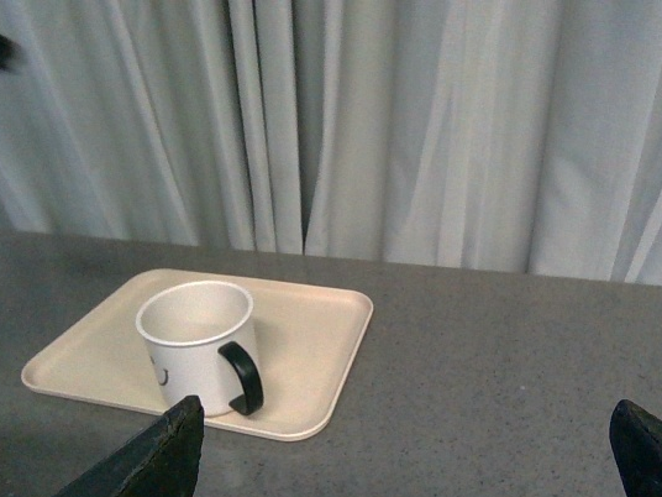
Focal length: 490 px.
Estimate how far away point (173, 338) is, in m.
0.441
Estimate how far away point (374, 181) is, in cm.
63.2
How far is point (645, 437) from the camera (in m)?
0.088
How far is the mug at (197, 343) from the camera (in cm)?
44.2
